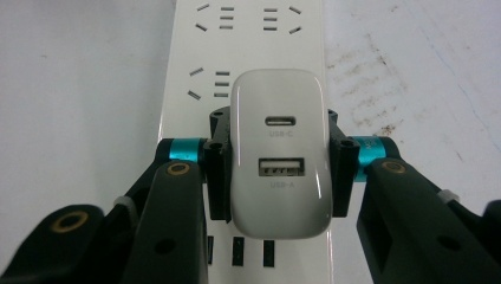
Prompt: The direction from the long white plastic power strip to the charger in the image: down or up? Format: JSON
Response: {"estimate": "down"}

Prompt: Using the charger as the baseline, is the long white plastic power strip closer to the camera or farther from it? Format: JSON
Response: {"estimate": "farther"}

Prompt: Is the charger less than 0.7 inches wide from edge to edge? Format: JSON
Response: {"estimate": false}

